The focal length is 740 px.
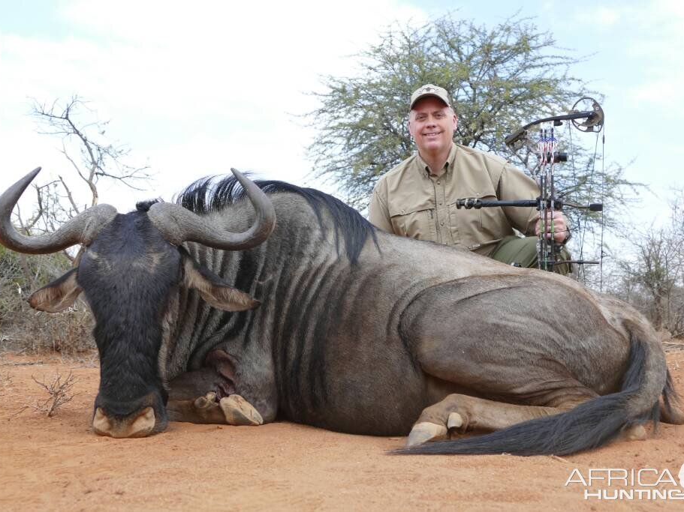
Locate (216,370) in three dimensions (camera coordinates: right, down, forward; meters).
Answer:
(-0.79, 0.72, 4.68)

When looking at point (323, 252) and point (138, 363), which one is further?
point (323, 252)

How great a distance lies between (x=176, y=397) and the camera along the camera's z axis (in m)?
4.63

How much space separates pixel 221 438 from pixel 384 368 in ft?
3.41

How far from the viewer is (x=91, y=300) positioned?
13.4 feet

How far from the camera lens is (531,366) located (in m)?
4.21

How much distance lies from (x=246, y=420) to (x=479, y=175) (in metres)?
3.55

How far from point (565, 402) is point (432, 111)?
361cm

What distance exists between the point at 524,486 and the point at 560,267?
3628 mm

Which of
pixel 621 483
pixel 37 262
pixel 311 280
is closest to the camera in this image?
pixel 621 483

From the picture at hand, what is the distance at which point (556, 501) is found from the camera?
2.73 metres

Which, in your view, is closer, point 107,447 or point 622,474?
point 622,474

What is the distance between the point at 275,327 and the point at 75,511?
2234 millimetres

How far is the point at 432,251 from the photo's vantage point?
4.90 metres

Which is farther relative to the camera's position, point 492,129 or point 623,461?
point 492,129

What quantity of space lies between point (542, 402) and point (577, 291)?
0.72 metres

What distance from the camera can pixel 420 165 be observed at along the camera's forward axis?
722 centimetres

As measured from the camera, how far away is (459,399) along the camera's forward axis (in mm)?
4180

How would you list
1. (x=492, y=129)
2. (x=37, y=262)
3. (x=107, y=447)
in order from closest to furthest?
1. (x=107, y=447)
2. (x=37, y=262)
3. (x=492, y=129)

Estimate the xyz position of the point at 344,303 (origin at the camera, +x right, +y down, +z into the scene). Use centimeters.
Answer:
(1, 30, 468)

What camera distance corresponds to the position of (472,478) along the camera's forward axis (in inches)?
120

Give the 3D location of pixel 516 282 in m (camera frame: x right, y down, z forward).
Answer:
(1.05, 0.16, 4.49)

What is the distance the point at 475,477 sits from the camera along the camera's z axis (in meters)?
3.06
